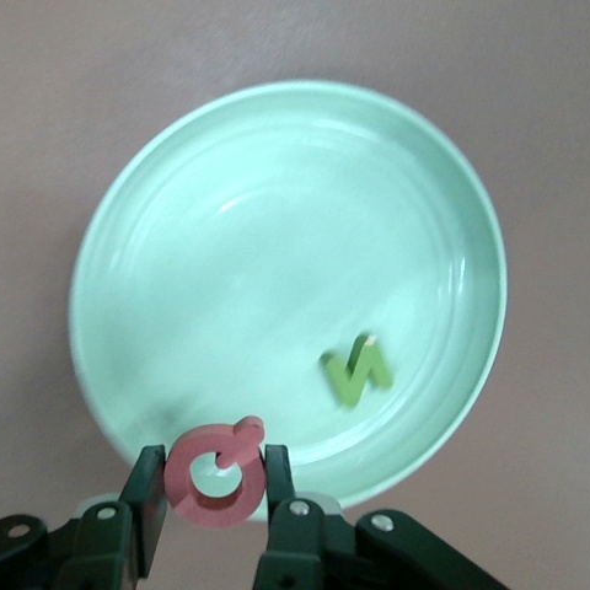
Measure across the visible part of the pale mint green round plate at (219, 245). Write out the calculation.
Physical size ≈ 19.5 cm
Opposite edges: (83, 241), (501, 329)
Size in the image = √((501 - 83)² + (329 - 241)²) = 427 px
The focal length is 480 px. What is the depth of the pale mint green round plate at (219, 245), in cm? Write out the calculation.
Depth = focal length × physical size / size in the image = 480 × 19.5 / 427 = 21.9 cm
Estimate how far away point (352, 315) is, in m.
0.238
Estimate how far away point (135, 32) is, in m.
0.200
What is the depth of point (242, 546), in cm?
26.2
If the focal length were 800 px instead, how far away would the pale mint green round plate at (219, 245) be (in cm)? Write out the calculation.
Depth = focal length × physical size / size in the image = 800 × 19.5 / 427 = 36.5 cm
